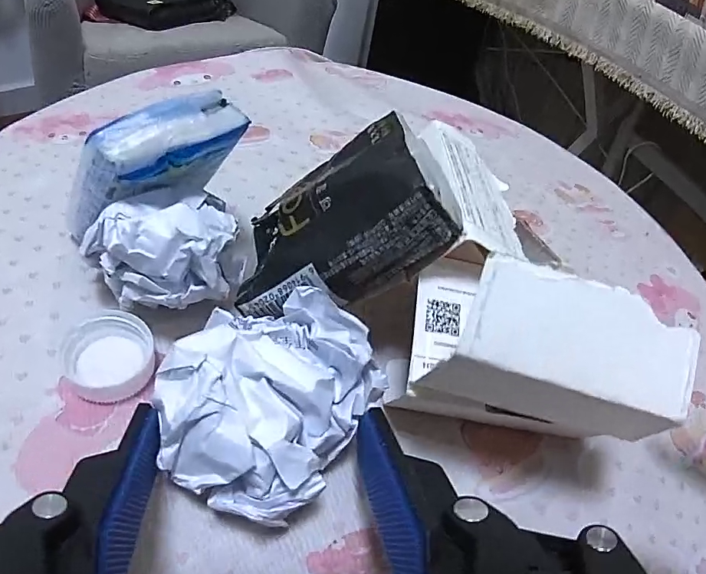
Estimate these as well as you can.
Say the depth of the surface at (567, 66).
1.246 meters
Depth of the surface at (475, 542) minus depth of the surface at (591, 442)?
-0.083 meters
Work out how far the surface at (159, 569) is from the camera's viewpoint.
0.094 meters
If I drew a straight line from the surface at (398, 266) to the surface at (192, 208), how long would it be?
0.065 meters
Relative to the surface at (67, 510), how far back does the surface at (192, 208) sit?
0.074 meters
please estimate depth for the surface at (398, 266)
0.129 meters
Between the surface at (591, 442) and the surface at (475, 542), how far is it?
0.109 meters
